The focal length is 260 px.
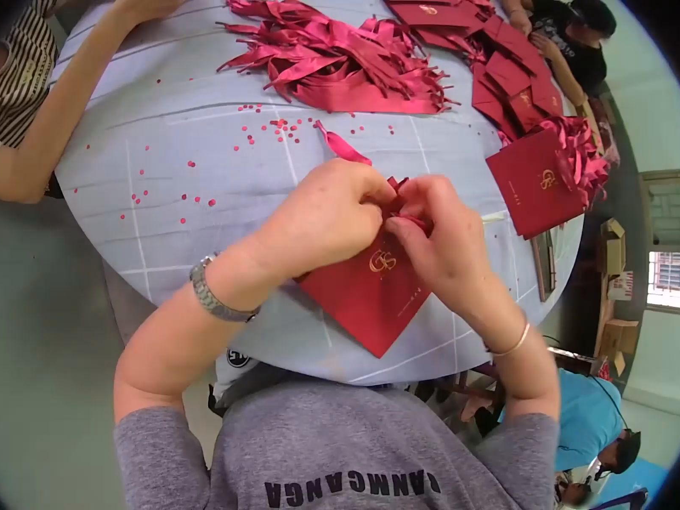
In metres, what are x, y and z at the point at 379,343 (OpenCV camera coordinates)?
(0.044, 0.096, 0.271)

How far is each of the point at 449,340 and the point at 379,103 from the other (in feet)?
1.041

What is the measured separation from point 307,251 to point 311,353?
5.75 inches

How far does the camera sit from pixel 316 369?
25.5 centimetres

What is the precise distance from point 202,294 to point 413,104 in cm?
32.8

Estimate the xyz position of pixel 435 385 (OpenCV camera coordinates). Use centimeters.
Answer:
(56.1, 74.0, 129.5)

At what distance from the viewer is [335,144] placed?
0.816 feet

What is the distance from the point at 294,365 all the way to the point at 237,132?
24.6cm

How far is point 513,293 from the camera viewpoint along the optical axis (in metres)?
0.364

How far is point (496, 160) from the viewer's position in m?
0.344

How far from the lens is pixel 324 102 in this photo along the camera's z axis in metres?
0.253

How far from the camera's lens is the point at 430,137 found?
0.309 meters

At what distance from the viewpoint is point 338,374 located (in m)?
0.263

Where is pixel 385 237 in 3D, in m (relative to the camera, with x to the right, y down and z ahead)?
(0.044, -0.017, 0.247)

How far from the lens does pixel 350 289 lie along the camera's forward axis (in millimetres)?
242

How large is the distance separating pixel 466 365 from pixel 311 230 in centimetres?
31.7

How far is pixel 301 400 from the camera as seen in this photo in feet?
0.819

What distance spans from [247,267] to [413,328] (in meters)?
0.217
